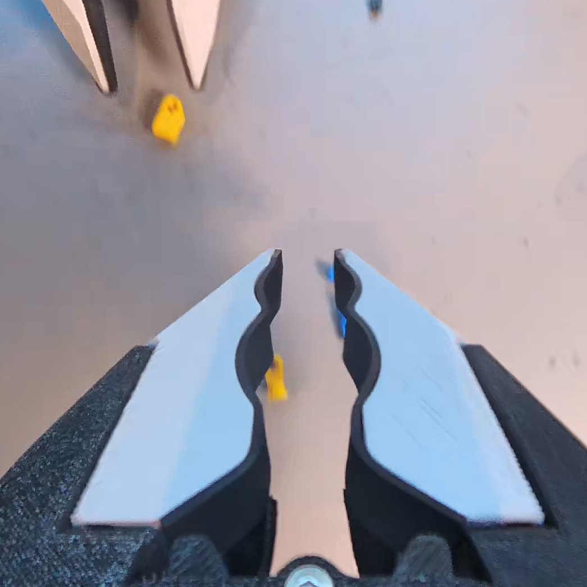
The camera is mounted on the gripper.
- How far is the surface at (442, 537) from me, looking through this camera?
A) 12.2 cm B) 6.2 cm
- B
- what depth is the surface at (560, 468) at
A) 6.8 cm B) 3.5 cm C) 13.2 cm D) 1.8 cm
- A
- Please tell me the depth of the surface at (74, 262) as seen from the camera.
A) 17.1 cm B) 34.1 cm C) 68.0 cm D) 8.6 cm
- A
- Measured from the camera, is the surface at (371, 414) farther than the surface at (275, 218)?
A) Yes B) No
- B
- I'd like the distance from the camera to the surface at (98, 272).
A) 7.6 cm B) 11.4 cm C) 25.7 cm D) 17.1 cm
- D
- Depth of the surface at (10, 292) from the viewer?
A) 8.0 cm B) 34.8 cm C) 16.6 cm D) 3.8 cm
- C
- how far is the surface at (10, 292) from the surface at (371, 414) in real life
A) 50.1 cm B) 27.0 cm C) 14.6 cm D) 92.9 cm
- C
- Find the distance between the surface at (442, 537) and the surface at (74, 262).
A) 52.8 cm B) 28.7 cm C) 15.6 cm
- C
